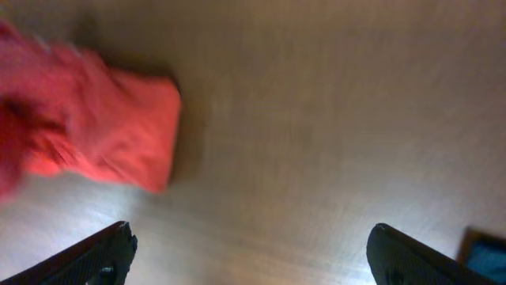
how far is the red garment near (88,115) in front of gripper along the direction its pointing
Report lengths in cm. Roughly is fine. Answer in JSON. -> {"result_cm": 18}
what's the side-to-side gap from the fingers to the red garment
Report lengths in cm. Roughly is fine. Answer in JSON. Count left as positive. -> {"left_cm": 17}
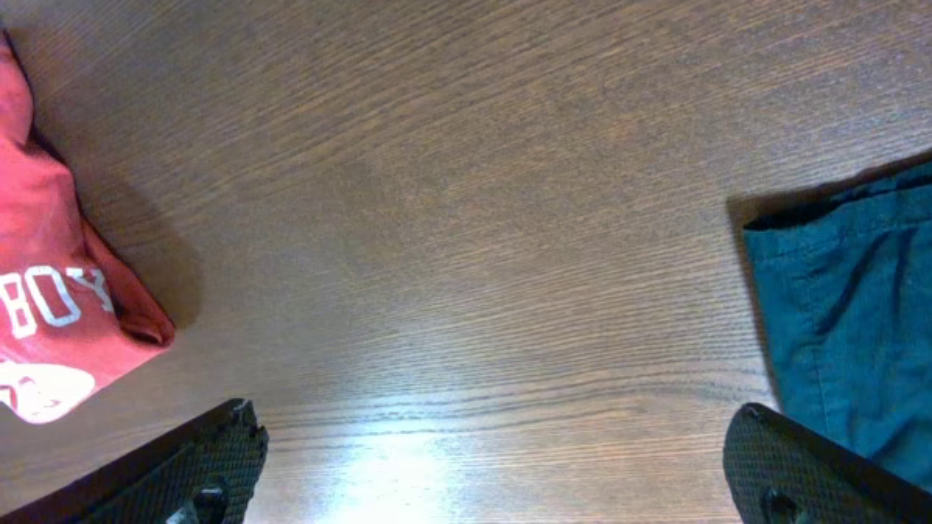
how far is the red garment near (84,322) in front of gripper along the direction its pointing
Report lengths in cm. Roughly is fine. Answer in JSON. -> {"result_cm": 19}
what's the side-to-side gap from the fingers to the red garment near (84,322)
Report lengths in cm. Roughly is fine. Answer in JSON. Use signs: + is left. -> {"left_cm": 26}
